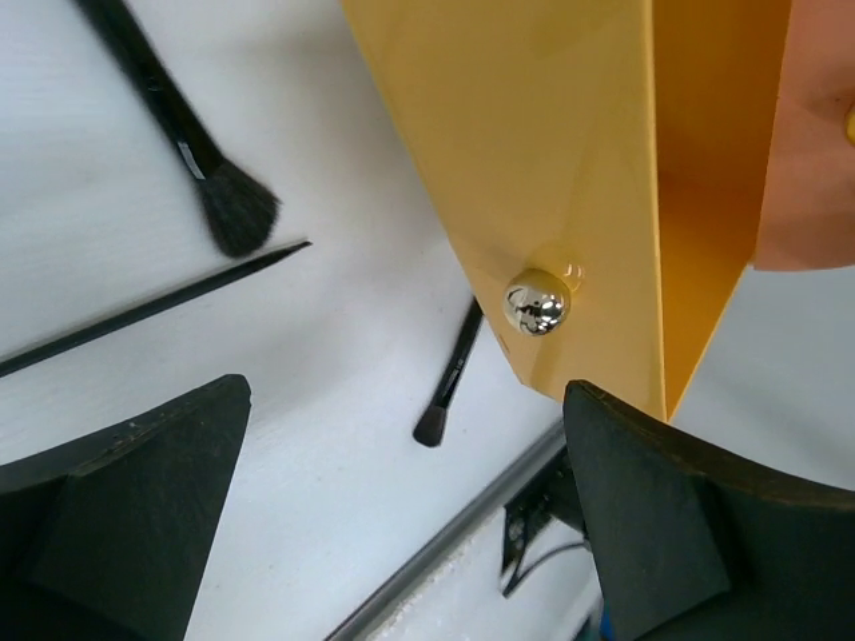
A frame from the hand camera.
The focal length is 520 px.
Prompt: In the horizontal range covered by the bristled brush near 242,207 and the shiny knob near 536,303, is the shiny knob at the right or left end?
A) right
B) left
Response: A) right

Prompt: If you're looking at the small brush near 429,433 in the image and want to look at the bristled brush near 242,207 next, which way do you shift your gaze, right or left?
A) left
B) right
Response: A) left

Prompt: Scrolling through this picture from its lower end, which of the small brush near 429,433 or the shiny knob do you come across first?
A) the shiny knob
B) the small brush
Response: B) the small brush

Prompt: In a camera coordinate system whose z axis points into the scene, would the small brush near 429,433 sit at a higher z than the bristled brush near 242,207?
A) yes
B) no
Response: A) yes

